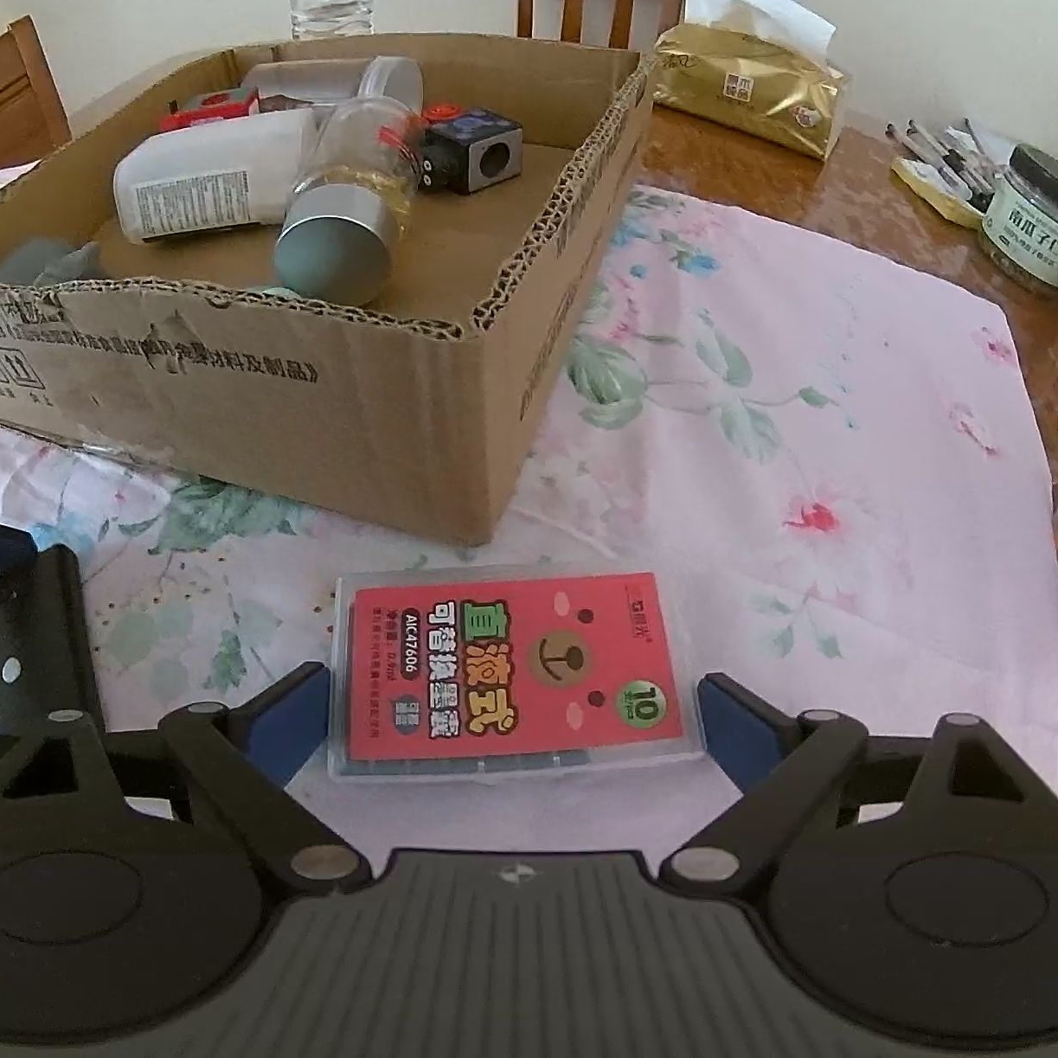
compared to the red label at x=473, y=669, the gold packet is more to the right in this shot.
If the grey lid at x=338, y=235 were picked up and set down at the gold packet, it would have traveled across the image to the right.
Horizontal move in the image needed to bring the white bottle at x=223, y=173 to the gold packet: right.
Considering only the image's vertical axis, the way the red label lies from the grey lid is down.
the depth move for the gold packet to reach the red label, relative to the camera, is closer
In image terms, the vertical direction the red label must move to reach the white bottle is up.
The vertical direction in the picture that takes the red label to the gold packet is up.
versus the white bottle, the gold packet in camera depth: farther
